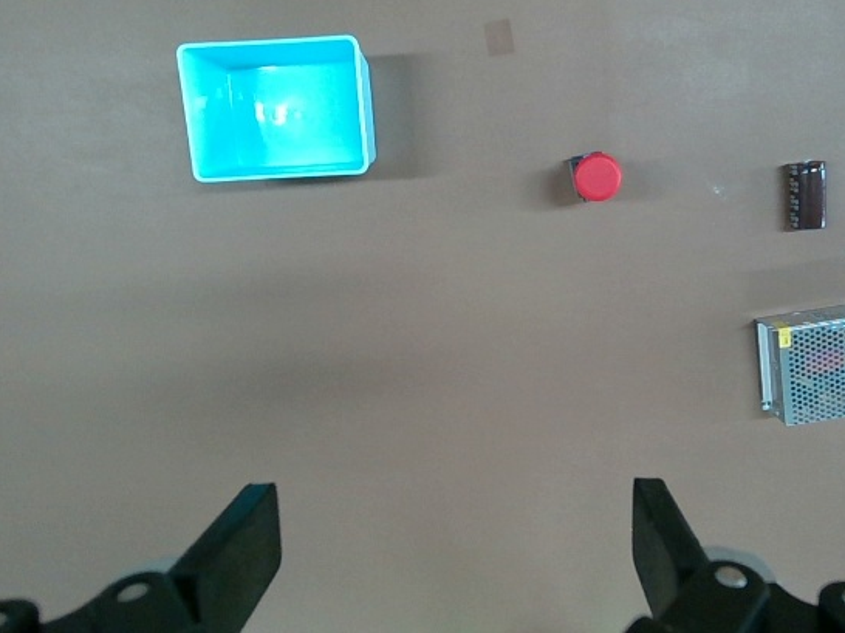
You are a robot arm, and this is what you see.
**Question:** From the camera's view, a person staring at the red button at pixel (596, 175) hears 'look at the metal power supply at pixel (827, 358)'. Which way do they turn, left or right?
**Answer:** Right

**Question:** If the metal power supply is dragged toward the red button at pixel (596, 175), which side of the metal power supply trails, left or right?
**Answer:** Right

**Question:** If the photo were a map with north at the top, would the red button at pixel (596, 175) be north of the metal power supply?
**Answer:** Yes

